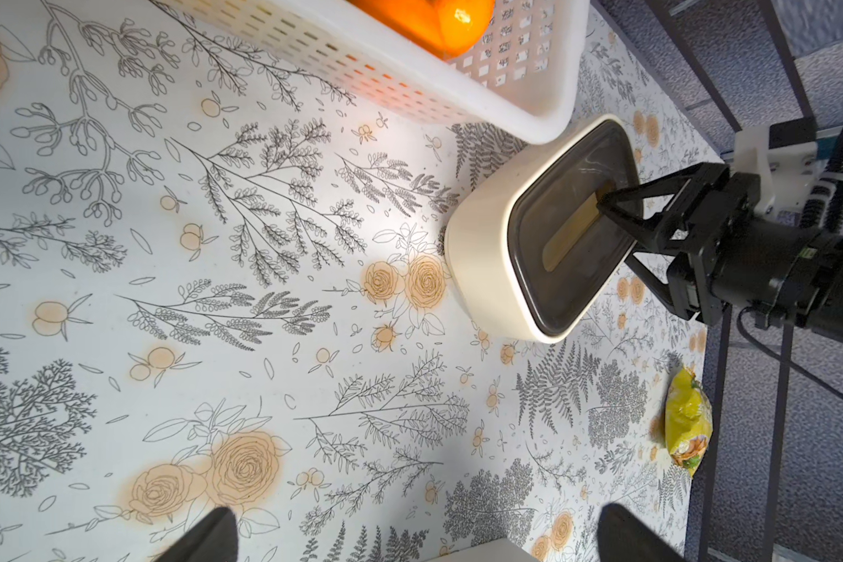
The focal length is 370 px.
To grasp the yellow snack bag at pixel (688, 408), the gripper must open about 6.9 centimetres.
